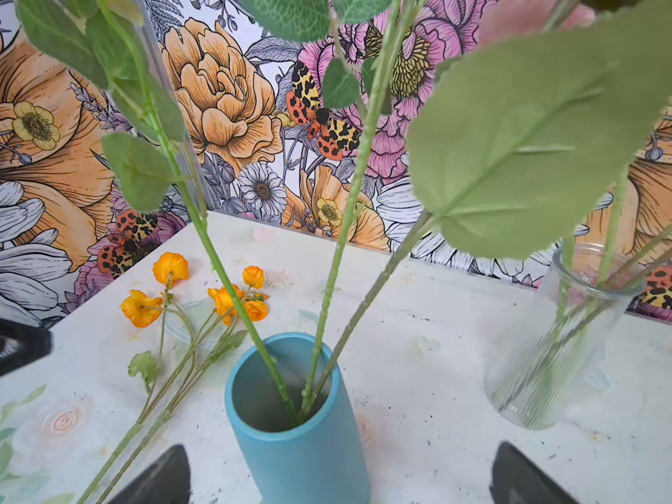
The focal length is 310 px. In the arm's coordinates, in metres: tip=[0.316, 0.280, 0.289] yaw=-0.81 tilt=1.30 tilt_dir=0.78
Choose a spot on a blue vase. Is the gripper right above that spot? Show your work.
Blue vase: at (307, 461)
Going straight down, the gripper lands: below the image
Gap right in the image: about -0.023 m
Gap up in the image: about 0.036 m
Image right, in the arm's axes = (cos(yaw), sin(yaw)) = (cos(-0.81), sin(-0.81)) = (0.689, -0.724)
Image up, in the arm's axes = (-sin(yaw), cos(yaw)) = (0.724, 0.689)
Move = gap right * image right + gap up * image up = -0.023 * (0.689, -0.724) + 0.036 * (0.724, 0.689) = (0.010, 0.041) m
Goal = tip + move = (0.316, 0.280) + (0.010, 0.041) = (0.326, 0.321) m
Distance to move = sqrt(0.010^2 + 0.041^2) = 0.042 m
Lined up (within 0.02 m)? 0.042 >= 0.02, so no
